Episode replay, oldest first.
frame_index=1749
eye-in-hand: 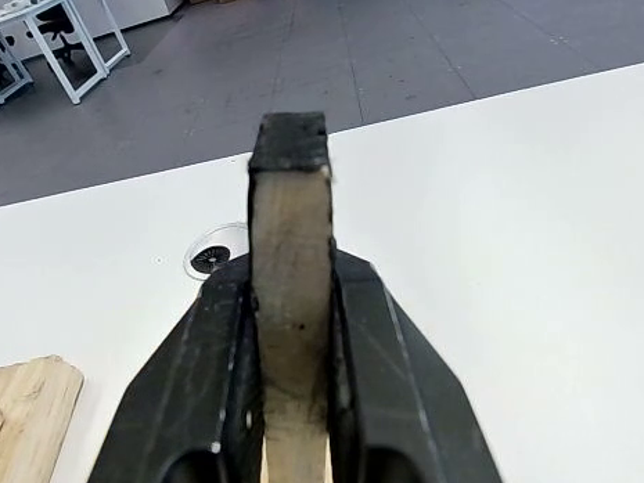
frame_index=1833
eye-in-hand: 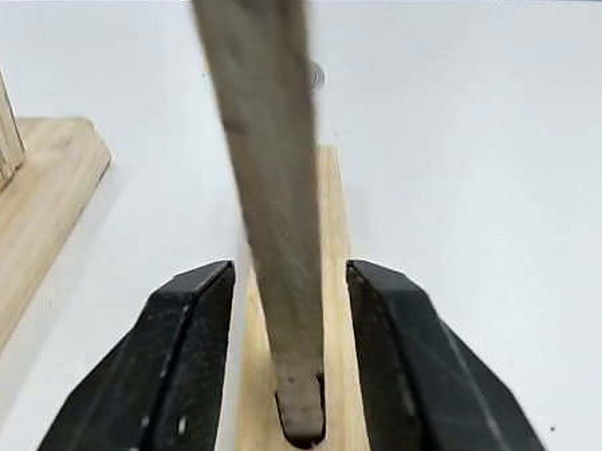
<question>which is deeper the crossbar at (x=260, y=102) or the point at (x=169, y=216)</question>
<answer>the point at (x=169, y=216)</answer>
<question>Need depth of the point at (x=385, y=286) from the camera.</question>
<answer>7.9 centimeters</answer>
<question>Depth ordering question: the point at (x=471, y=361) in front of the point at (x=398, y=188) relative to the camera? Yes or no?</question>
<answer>yes</answer>
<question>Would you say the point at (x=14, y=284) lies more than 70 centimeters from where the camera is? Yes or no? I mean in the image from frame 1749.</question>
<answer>no</answer>
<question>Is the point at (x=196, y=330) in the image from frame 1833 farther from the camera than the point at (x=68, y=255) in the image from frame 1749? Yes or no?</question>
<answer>no</answer>
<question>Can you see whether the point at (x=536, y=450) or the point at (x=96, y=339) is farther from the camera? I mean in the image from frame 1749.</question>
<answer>the point at (x=96, y=339)</answer>
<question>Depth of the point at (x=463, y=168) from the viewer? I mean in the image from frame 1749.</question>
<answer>29.8 centimeters</answer>
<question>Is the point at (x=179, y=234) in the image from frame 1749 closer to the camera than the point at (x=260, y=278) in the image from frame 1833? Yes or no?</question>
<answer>no</answer>
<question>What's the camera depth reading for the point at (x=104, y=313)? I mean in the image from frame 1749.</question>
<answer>27.3 centimeters</answer>
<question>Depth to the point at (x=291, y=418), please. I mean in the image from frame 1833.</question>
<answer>9.5 centimeters</answer>
